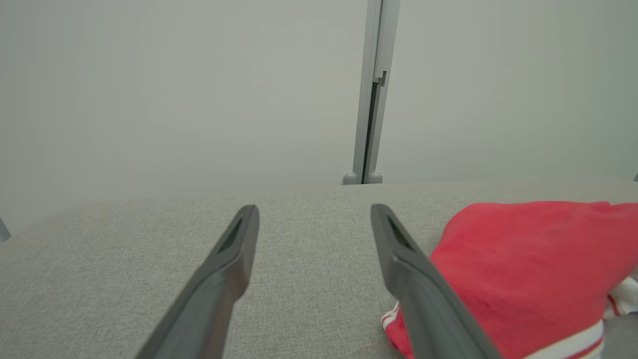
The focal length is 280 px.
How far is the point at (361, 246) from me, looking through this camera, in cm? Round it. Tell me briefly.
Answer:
The depth is 30 centimetres.
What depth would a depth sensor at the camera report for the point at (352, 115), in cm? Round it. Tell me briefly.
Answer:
Its depth is about 72 centimetres.
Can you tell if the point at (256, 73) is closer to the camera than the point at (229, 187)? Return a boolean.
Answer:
true
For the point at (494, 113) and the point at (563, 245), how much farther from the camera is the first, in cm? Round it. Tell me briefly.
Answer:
The point at (494, 113) sits 56 centimetres further back.
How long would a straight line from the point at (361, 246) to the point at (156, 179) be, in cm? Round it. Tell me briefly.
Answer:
Roughly 64 centimetres in a straight line.
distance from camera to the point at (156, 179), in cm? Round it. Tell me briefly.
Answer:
Approximately 73 centimetres.
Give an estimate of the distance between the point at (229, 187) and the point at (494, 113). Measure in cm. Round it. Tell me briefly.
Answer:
Around 75 centimetres, point to point.
